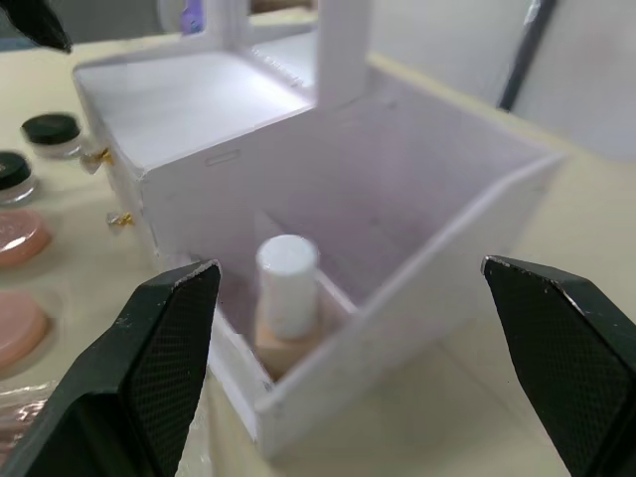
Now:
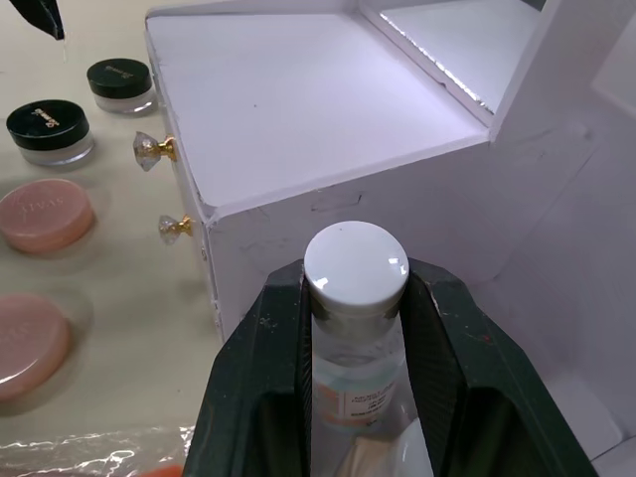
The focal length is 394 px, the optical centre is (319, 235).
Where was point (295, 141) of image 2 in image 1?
[193, 129]
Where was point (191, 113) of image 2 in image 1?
[119, 123]
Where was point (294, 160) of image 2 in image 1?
[193, 138]
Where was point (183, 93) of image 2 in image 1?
[111, 113]
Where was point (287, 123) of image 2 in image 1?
[187, 120]
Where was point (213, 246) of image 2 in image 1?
[146, 194]
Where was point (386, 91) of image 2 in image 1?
[255, 94]
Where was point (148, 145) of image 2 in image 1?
[90, 155]
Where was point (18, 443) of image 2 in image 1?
[17, 394]
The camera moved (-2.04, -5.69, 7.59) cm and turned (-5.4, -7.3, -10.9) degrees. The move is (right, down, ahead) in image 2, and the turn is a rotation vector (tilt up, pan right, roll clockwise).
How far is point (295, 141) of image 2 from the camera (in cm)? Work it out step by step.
Match in image 1: (193, 129)
Lens distortion: small
With the camera's turn undone = (193, 129) rotated by (5.4, 7.3, 10.9) degrees = (269, 74)
Disparity in y = 74 - 141 = -67 px
Pixels from centre = 74 - 235 = -161 px
Depth = (focal length · move down - pixels from centre · move ahead) / disparity = (394 · (-5.69) - (-161) · 7.59) / (-67) = (-2241.86 - (-1221.99)) / (-67) = -1019.87 / (-67) = 15.2 cm
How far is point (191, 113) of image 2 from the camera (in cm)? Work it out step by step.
Match in image 1: (119, 123)
Lens distortion: small
With the camera's turn undone = (119, 123) rotated by (5.4, 7.3, 10.9) degrees = (200, 58)
Disparity in y = 58 - 113 = -55 px
Pixels from centre = 58 - 235 = -177 px
Depth = (focal length · move down - pixels from centre · move ahead) / disparity = (394 · (-5.69) - (-177) · 7.59) / (-55) = (-2241.86 - (-1343.43)) / (-55) = -898.43 / (-55) = 16.3 cm
